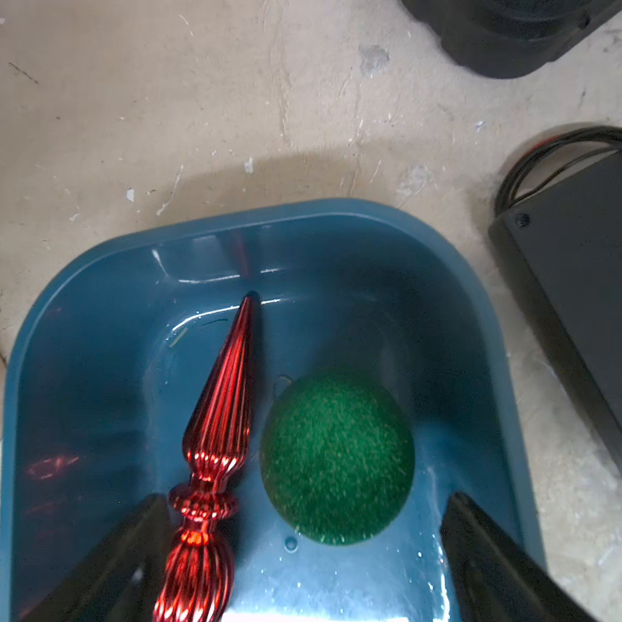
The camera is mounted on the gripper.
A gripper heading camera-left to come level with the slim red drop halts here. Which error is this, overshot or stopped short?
stopped short

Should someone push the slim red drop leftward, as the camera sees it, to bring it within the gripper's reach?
no

